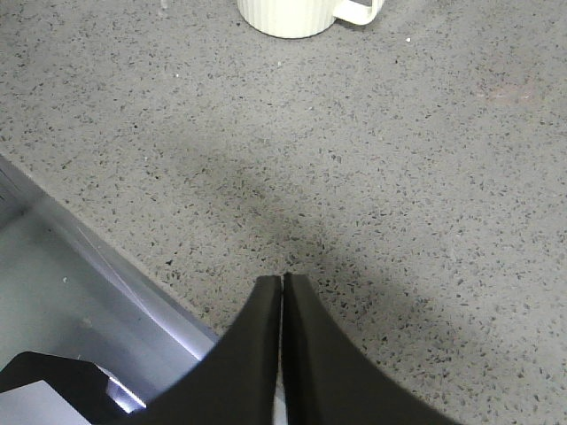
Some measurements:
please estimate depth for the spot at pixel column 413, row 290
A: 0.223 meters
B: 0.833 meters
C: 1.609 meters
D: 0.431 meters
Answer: A: 0.223 meters
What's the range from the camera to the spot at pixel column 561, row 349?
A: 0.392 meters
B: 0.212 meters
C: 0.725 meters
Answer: B: 0.212 meters
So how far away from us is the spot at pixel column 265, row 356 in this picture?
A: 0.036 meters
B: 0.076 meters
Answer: B: 0.076 meters
